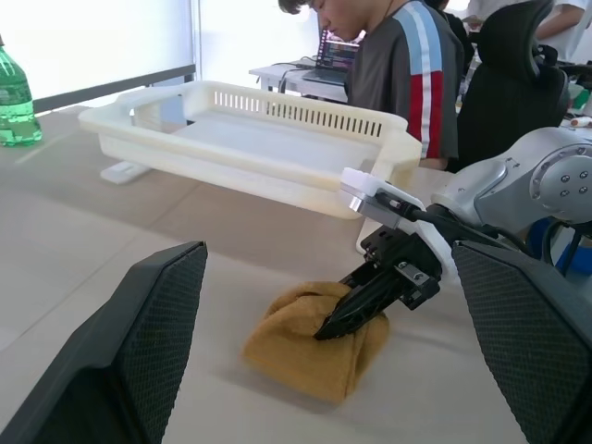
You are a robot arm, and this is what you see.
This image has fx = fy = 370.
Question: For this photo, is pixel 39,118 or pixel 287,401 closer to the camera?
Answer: Pixel 287,401

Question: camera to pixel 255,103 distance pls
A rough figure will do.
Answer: Roughly 57 centimeters

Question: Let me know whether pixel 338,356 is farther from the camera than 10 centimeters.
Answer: Yes

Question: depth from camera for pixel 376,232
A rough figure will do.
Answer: Roughly 30 centimeters

